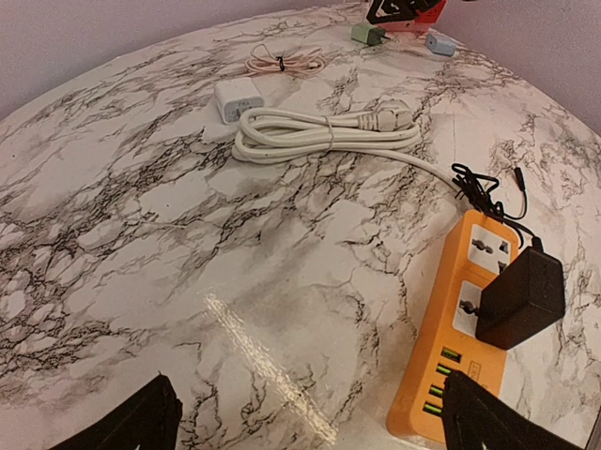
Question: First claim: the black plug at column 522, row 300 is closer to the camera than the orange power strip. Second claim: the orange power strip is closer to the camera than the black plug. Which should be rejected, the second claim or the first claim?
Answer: the second claim

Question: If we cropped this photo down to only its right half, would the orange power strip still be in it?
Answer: yes

